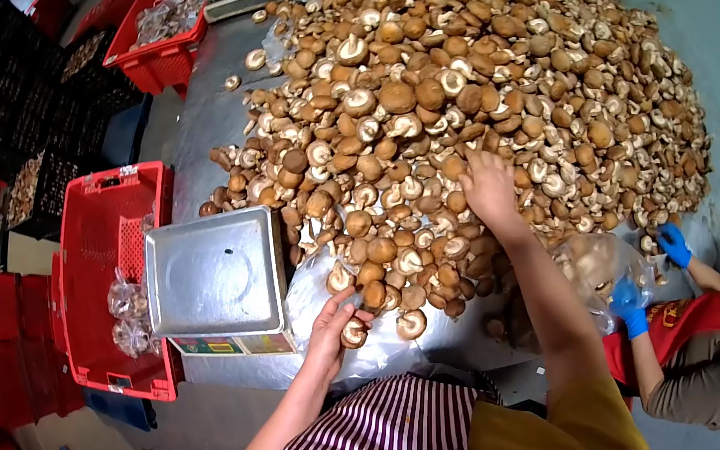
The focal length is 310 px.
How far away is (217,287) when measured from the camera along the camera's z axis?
0.57 meters

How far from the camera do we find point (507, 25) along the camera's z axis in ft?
1.50

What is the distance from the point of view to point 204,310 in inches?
21.99

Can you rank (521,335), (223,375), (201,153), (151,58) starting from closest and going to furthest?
(521,335)
(223,375)
(201,153)
(151,58)

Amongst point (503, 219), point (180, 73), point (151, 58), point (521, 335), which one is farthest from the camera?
point (180, 73)

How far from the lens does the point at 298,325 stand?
56.8 cm

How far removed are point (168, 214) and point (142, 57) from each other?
0.69 metres

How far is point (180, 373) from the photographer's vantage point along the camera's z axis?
63.2cm

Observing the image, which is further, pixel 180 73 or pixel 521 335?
pixel 180 73

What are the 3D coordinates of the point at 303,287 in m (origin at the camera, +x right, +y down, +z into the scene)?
(-0.111, 0.120, 0.580)

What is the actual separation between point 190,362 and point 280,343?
0.30 m

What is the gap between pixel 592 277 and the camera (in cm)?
47.9

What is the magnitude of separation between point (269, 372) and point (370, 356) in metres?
0.24

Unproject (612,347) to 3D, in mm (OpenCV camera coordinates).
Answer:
(683, 331, 571)

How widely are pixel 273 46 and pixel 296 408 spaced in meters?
0.85

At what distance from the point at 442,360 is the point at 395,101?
0.56 meters

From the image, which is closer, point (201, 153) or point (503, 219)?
point (503, 219)

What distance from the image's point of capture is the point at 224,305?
0.56 m

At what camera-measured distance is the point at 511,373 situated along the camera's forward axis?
1.24m

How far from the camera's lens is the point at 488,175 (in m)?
0.49

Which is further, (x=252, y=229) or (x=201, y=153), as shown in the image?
(x=201, y=153)

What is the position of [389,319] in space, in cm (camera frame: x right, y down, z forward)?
(5.9, 19.5, 60.7)

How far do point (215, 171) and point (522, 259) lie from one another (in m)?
0.73
